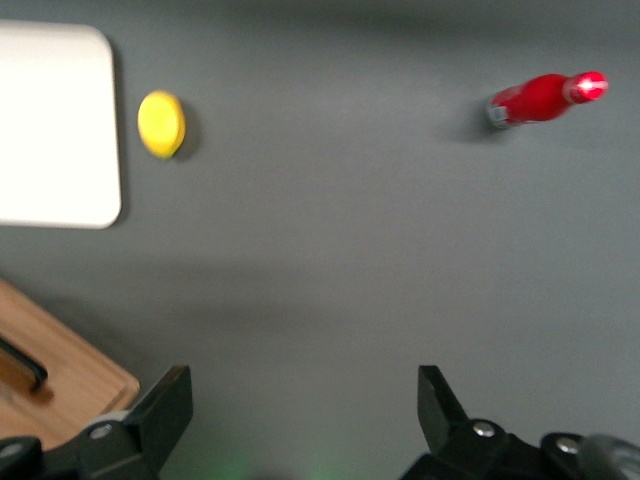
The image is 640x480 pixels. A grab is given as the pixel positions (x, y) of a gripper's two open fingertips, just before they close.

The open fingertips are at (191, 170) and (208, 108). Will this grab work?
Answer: No

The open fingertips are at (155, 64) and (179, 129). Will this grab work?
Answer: No

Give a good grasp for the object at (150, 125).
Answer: [[155, 156], [174, 94]]

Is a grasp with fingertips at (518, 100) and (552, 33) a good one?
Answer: No

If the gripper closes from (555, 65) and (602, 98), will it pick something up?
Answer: Yes

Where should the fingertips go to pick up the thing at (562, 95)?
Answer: [[560, 64], [582, 119]]

